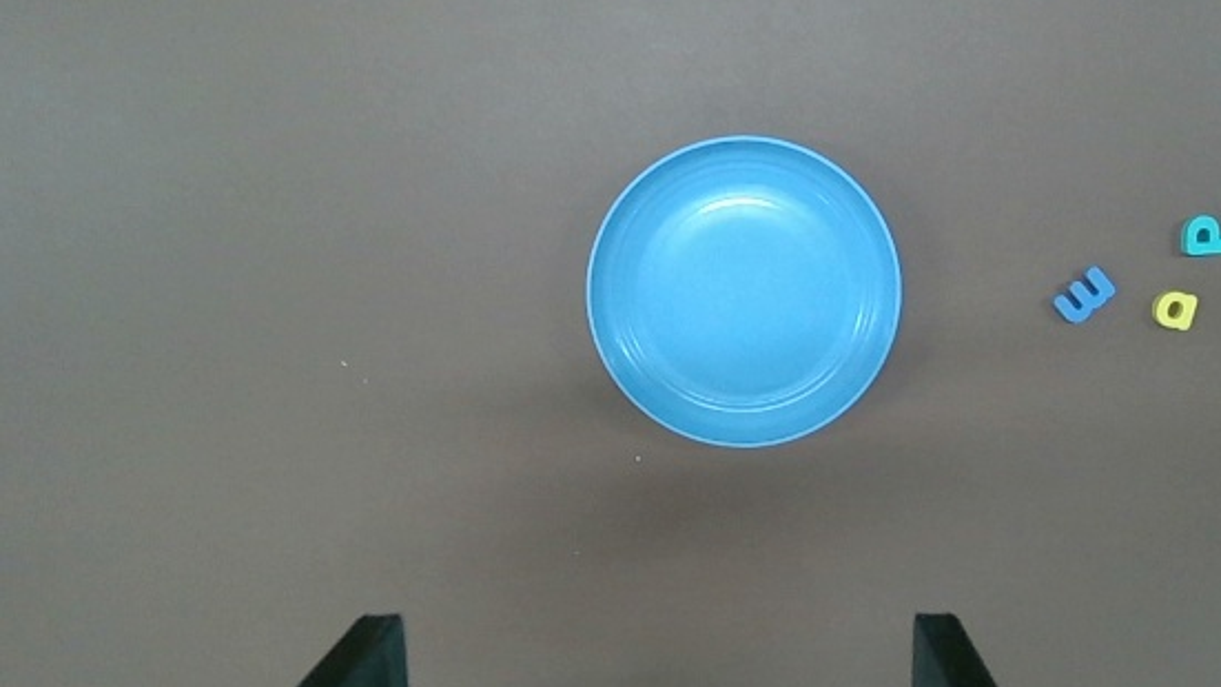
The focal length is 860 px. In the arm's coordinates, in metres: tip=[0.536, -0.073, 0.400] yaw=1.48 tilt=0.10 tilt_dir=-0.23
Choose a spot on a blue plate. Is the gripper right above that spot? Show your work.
Blue plate: at (745, 271)
Spot straight below the gripper: (708, 292)
Error right in the picture ~ 0.024 m
Error up in the picture ~ 0.013 m
Picture right, in the arm's axes = (cos(yaw), sin(yaw)) = (cos(1.48), sin(1.48)) = (0.091, 0.996)
Picture up, in the arm's axes = (-sin(yaw), cos(yaw)) = (-0.996, 0.091)
Move = error right * picture right + error up * picture up = 0.024 * (0.091, 0.996) + 0.013 * (-0.996, 0.091) = (-0.011, 0.025) m
Target = tip + move = (0.536, -0.073) + (-0.011, 0.025) = (0.525, -0.048) m
Length of the move = sqrt((-0.011)**2 + 0.025**2) = 0.027 m
Lined up (within 0.02 m)? 0.027 >= 0.02, so no
